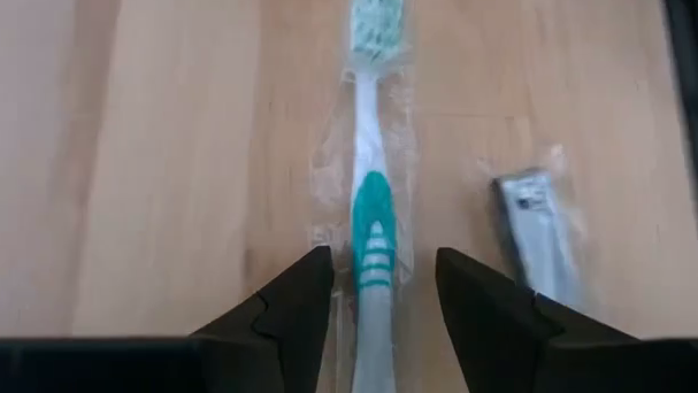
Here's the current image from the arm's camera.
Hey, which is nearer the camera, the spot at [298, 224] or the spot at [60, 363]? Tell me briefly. Should be the spot at [60, 363].
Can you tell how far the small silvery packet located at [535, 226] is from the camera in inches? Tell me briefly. Roughly 4 inches from the viewpoint.
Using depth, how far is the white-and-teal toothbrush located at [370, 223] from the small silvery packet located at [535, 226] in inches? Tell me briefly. About 2 inches, straight-line.
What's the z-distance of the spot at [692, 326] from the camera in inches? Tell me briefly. I'd estimate 4 inches.
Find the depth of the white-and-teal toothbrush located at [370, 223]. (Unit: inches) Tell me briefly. That's 4 inches.
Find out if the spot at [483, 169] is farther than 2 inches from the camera Yes
